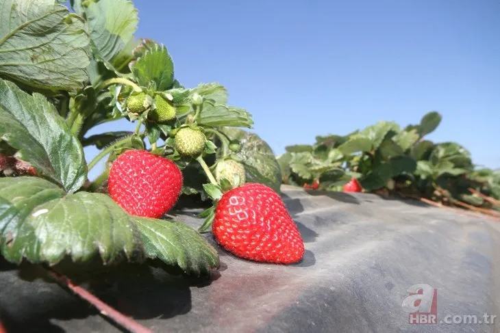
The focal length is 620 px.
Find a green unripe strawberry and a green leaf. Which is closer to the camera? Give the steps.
Green unripe strawberry: at (230, 171), depth: about 31.7 cm
Green leaf: at (177, 245), depth: about 23.8 cm
Comparison: 23.8 < 31.7
Closer: green leaf
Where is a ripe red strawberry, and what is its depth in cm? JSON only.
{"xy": [257, 225], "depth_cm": 28.9}
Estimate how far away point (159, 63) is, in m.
0.300
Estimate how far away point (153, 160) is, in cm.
29.7
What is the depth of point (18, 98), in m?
0.260
